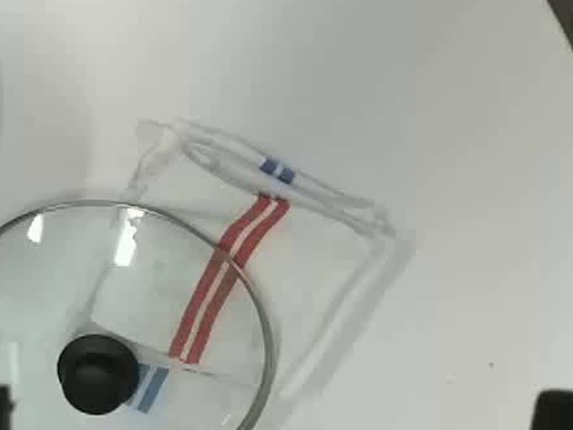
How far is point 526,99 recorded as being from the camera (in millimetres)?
695

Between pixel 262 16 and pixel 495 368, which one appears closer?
pixel 262 16

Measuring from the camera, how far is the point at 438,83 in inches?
26.95

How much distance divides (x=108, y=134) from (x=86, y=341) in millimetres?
149

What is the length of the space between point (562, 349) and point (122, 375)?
0.326m

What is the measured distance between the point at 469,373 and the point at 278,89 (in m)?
0.263

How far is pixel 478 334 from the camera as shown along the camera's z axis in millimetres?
741

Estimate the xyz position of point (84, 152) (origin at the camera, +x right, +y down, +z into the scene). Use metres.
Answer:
(-0.142, -0.045, 0.665)

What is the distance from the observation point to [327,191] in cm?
69.0

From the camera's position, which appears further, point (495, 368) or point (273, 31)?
point (495, 368)

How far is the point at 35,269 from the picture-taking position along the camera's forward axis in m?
0.678

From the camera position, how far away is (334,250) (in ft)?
2.206

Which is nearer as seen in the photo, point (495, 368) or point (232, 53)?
point (232, 53)

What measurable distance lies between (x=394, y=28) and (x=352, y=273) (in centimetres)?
16.5

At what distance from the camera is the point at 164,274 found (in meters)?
0.655

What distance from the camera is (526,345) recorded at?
0.747m

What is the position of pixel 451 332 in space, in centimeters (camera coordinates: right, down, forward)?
(11.9, 8.9, 73.7)

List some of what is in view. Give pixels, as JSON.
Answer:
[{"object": "glass lid", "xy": [106, 348]}]
